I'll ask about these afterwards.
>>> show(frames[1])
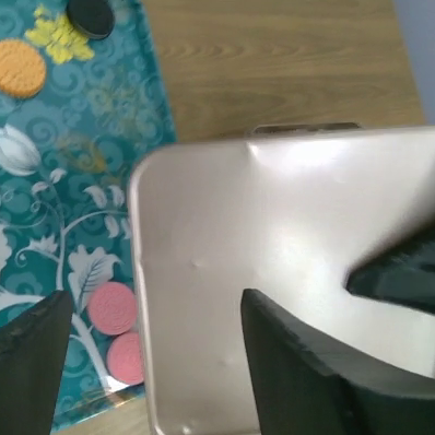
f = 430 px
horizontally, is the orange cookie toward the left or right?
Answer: left
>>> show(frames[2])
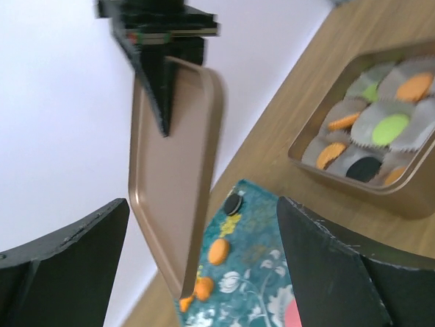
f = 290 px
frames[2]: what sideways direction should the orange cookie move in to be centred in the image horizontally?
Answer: left
